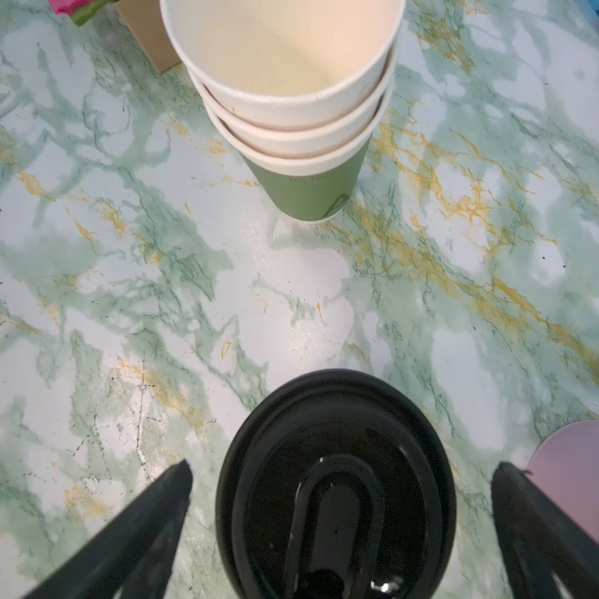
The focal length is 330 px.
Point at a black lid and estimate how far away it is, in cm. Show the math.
Location: (336, 497)
Endpoints: (218, 484), (452, 484)
Size in pixels = 452 - 218 = 234 px
Physical size ~ 8.4 cm
Distance = focal length * physical size / size in pixels = 330 * 8.4 / 234 = 11.8 cm
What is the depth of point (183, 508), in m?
0.10
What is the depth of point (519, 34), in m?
0.28
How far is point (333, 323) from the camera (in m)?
0.24
